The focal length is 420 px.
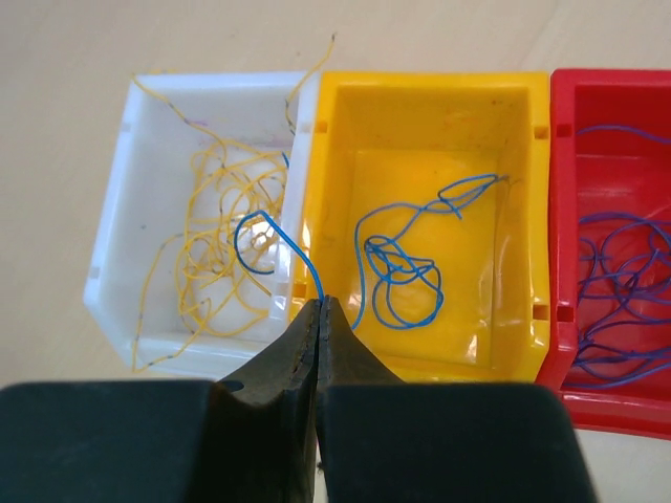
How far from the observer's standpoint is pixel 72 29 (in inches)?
14.81

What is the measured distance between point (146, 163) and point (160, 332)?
0.367 ft

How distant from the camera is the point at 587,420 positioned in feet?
0.693

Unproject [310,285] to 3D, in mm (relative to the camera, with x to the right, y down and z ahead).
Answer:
(-13, 15, 206)

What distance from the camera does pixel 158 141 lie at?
279 mm

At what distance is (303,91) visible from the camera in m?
0.231

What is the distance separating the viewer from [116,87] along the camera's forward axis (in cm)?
35.4

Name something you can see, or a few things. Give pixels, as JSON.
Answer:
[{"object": "thin blue wire", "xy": [298, 250]}]

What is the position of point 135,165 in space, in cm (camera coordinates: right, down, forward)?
(-12.8, -5.7, 26.1)

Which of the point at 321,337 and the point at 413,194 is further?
the point at 413,194

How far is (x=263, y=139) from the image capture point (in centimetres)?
30.1

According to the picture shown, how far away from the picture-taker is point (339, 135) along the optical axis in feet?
0.793

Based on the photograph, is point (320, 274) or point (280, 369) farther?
point (320, 274)

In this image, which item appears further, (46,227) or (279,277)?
(46,227)

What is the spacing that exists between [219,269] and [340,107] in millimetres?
145

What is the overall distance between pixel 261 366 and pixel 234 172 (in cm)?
25.2

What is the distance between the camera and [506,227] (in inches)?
9.19

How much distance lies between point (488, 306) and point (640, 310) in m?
0.088
